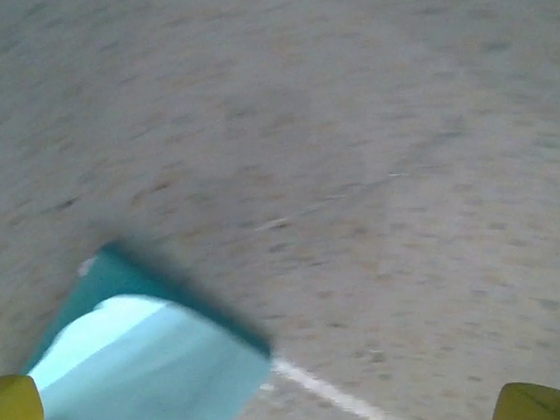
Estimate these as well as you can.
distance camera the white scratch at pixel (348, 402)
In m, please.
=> About 0.182 meters
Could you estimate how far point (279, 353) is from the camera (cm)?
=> About 17.8 centimeters
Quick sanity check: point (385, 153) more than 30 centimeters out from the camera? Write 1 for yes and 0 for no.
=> 0
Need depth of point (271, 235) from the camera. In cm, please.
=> About 16.9 centimeters
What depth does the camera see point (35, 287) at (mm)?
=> About 171 millimeters
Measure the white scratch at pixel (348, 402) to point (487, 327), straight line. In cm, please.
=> About 6.2 centimeters
